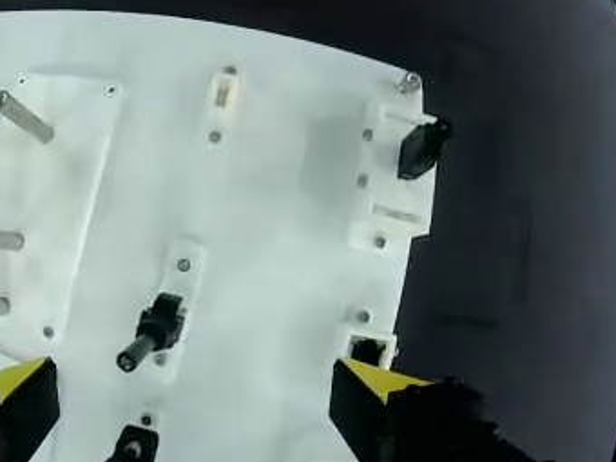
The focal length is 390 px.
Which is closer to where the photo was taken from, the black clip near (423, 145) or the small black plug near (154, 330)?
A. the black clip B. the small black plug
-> B
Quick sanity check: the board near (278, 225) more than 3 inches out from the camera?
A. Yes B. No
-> A
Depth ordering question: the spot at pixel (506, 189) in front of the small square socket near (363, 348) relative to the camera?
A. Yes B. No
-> B
